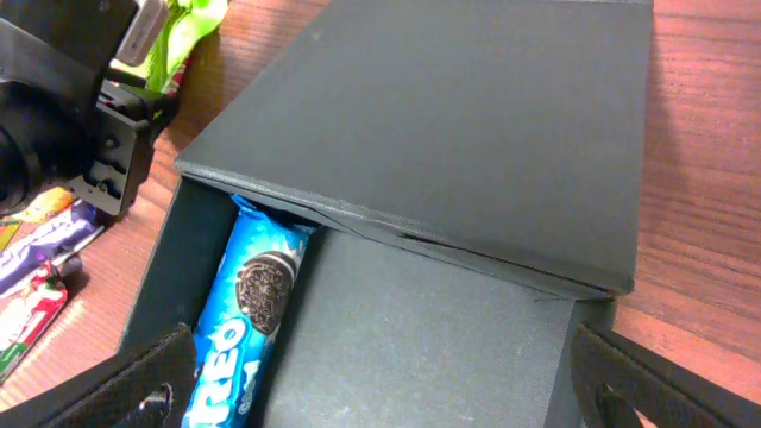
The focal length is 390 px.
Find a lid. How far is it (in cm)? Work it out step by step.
Pixel: (440, 120)
Endpoints: (217, 118), (642, 148)
Apparent size = √((642 − 217)² + (148 − 118)²) = 426 px
Actual size ≈ 20.4 cm
Distance = focal length × actual size ÷ apparent size = 390 × 20.4 ÷ 426 = 18.7 cm
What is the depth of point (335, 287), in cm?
23.5
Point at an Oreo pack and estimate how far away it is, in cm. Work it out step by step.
Pixel: (241, 315)
Endpoints: (204, 309), (277, 329)
Apparent size = √((277 − 204)² + (329 − 309)²) = 76 px
Actual size ≈ 4.1 cm
Distance = focal length × actual size ÷ apparent size = 390 × 4.1 ÷ 76 = 21.0 cm
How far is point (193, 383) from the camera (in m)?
0.10
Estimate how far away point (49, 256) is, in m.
0.31
